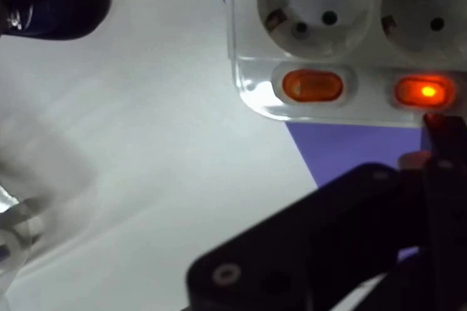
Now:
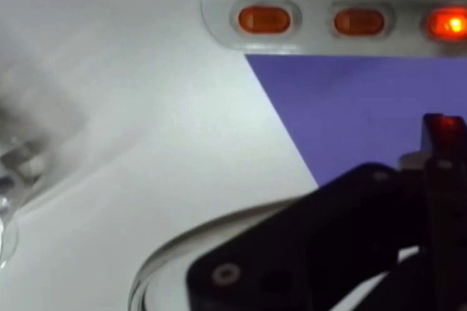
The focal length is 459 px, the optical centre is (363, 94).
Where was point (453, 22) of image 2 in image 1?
out of view
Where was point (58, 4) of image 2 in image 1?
[66, 47]
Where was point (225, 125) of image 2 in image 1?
[251, 186]
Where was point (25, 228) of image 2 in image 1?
[21, 290]
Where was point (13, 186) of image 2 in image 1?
[8, 253]
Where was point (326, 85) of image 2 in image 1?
[370, 146]
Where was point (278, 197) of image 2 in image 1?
hidden
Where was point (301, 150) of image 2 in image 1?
hidden
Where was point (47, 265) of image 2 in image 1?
out of view
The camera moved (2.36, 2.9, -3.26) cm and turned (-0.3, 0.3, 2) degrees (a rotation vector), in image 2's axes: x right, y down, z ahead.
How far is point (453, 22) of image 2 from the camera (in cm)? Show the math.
Same point in image 1: out of view, so can't triangulate
Depth by eye ~ 20.3 cm
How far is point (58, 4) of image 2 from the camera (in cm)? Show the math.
Same point in image 1: (66, 47)
Lens distortion: small
Corrected for the turn = (66, 47) rotated by (0.3, -0.3, -2) degrees = (61, 55)
Parallax in y = 55 - 4 = 51 px
Pixels from centre = 55 - 94 = -39 px
Depth = (focal length * move down - pixels from centre * move ahead) / parallax = (459 * 2.9 - (-39) * (-3.26)) / 51 = (1331.1 - 127.14) / 51 = 1203.96 / 51 = 23.6 cm
